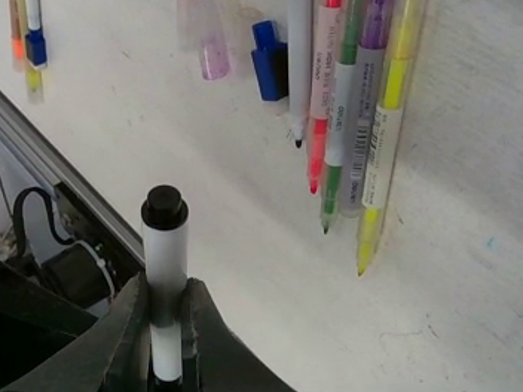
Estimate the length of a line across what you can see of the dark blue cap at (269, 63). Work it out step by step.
Real size ≈ 3.4 cm
Opposite edges: (267, 21), (271, 101)
Apparent size = √((271 − 267)² + (101 − 21)²) = 80 px
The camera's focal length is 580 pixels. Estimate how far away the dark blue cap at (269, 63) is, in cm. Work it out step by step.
Depth = focal length × real size / apparent size = 580 × 3.4 / 80 = 24.6 cm
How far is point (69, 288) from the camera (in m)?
0.544
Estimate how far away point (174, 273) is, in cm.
13.2
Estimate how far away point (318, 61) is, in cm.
23.0
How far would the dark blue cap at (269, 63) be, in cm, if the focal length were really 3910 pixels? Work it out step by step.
Depth = focal length × real size / apparent size = 3910 × 3.4 / 80 = 166.2 cm
